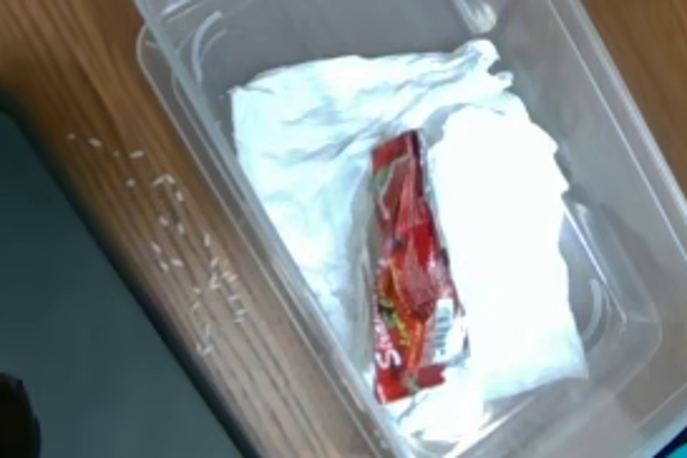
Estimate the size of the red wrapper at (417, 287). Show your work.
True span ≈ 13.0 cm
Endpoints: (412, 132), (421, 388)
Span in the image = sqrt((421 - 412)^2 + (388 - 132)^2) = 256 px
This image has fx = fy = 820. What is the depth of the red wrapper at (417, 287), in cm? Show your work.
Depth = focal length * true span / span in the image = 820 * 13.0 / 256 = 41.6 cm
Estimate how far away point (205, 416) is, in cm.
42.4
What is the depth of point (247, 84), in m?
0.431
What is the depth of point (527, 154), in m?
0.461
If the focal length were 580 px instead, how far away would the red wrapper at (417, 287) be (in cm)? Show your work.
Depth = focal length * true span / span in the image = 580 * 13.0 / 256 = 29.5 cm
